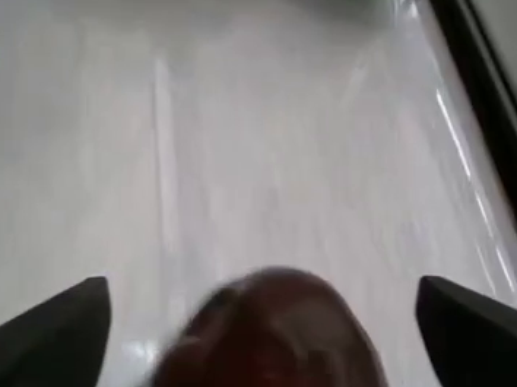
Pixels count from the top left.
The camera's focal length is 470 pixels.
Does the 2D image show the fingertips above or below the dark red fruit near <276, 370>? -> above
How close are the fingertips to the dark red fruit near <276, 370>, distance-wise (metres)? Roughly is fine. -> 0.03
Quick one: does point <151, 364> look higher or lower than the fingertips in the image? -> lower
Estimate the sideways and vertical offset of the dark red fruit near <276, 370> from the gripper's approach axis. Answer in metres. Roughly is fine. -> right: 0.01 / down: 0.03
